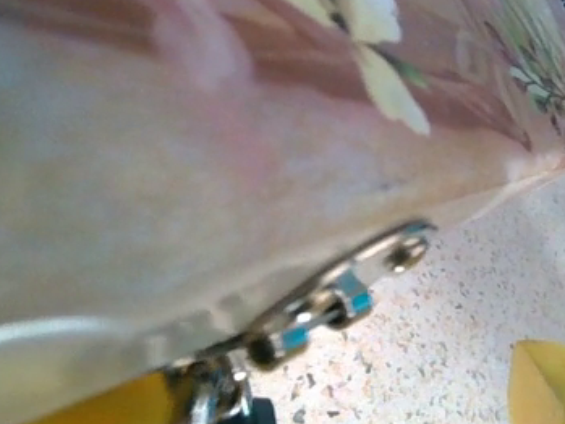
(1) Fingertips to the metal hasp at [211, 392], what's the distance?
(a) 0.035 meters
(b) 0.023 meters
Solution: (b)
